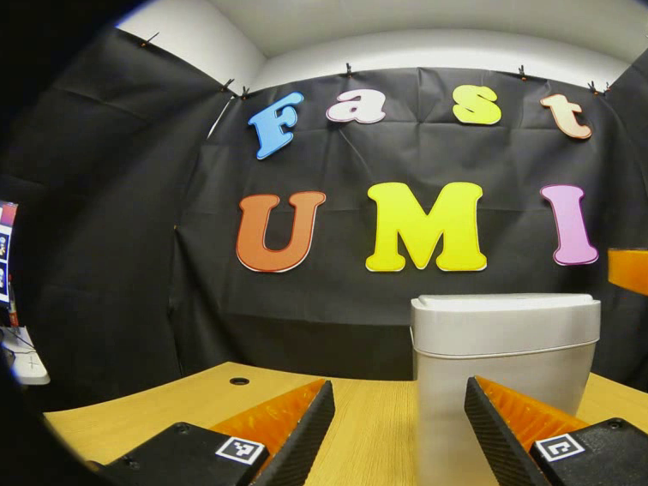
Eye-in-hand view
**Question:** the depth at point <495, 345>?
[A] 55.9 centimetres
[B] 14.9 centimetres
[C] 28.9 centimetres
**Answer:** B

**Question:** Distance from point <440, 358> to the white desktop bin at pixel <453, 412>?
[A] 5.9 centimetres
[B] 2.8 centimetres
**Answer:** A

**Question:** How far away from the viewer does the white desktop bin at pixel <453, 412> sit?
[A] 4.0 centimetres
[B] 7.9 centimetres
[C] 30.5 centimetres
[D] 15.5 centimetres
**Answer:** D

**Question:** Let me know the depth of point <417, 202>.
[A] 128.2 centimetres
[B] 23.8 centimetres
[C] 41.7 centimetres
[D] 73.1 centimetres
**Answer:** D

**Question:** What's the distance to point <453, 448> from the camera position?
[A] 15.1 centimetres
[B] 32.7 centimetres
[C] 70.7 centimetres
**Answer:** A

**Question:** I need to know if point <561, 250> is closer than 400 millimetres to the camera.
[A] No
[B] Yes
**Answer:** A

